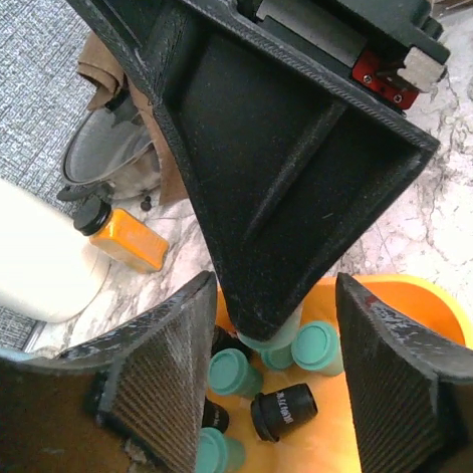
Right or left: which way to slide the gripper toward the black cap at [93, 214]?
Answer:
left
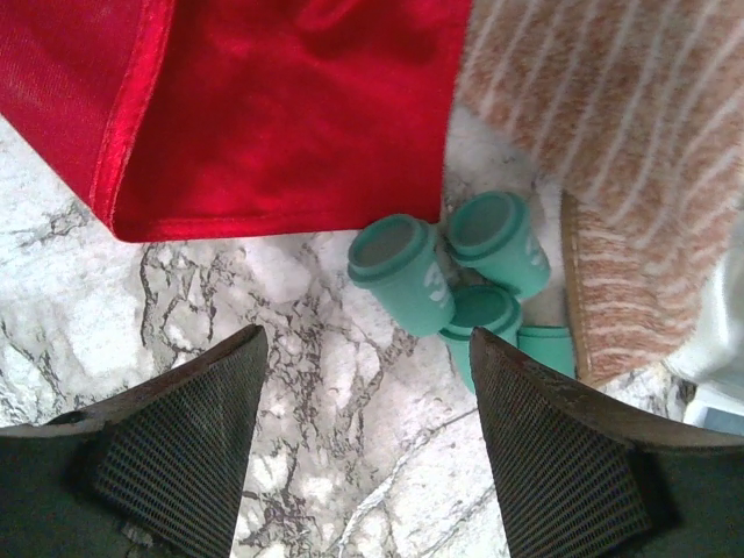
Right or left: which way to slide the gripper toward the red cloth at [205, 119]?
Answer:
left
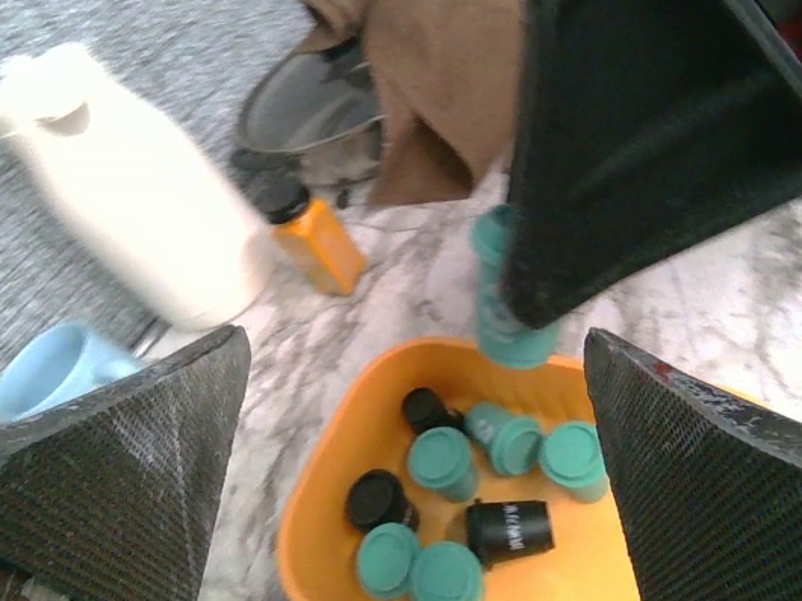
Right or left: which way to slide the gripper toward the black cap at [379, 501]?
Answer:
left
